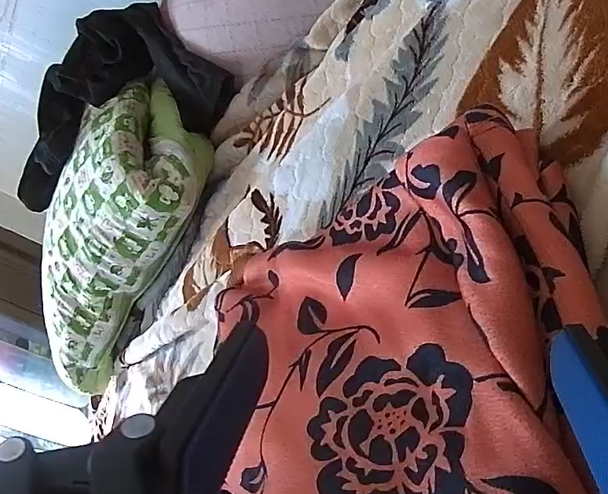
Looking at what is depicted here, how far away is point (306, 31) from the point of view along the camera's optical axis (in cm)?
48.5

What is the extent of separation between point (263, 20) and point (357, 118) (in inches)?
8.73

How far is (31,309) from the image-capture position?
3.852ft

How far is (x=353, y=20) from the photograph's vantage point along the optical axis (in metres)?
0.430

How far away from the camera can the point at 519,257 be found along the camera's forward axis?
15.6cm

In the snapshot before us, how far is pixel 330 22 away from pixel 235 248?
0.822 feet

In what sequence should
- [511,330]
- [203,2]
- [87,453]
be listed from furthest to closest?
[203,2], [511,330], [87,453]

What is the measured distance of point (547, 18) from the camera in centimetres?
21.3

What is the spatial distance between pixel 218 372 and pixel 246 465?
14.3cm

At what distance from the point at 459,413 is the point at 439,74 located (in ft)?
0.722

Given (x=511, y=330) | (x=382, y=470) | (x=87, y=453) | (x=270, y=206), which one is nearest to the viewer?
(x=87, y=453)

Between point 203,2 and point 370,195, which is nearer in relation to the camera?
point 370,195

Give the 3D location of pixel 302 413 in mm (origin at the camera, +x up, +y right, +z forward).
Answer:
(-70, -3, 196)

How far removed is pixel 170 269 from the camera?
0.653 m

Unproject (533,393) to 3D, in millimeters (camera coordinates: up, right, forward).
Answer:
(-42, 61, 118)

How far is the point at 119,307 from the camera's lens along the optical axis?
671 millimetres

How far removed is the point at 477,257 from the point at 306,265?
0.372 ft

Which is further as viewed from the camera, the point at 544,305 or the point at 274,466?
the point at 274,466

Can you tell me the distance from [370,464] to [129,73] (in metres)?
0.624

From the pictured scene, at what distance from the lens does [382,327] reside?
0.183m

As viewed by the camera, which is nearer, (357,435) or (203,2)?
(357,435)

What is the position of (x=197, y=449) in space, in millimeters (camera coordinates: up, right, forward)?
(-37, -21, 83)

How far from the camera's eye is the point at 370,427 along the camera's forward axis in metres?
0.167
